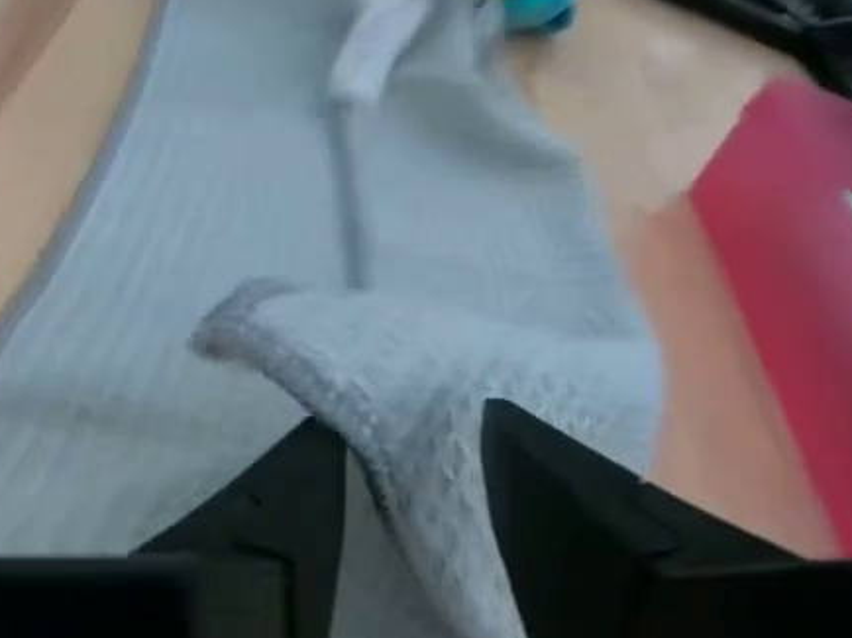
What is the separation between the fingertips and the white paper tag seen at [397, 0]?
Estimated at 10.7in.
